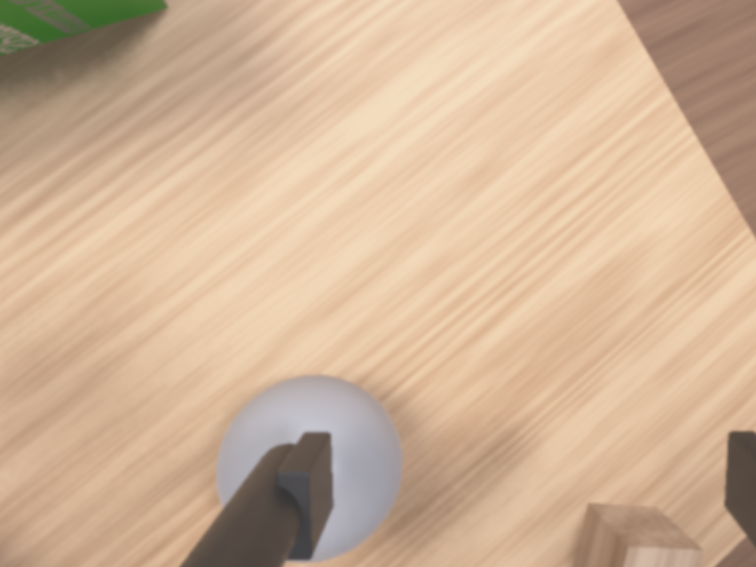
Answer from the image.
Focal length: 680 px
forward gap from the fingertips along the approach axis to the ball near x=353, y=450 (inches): 1
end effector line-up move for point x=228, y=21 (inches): left 3, then up 3
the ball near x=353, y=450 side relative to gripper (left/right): left
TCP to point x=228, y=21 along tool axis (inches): 2
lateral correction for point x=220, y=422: left
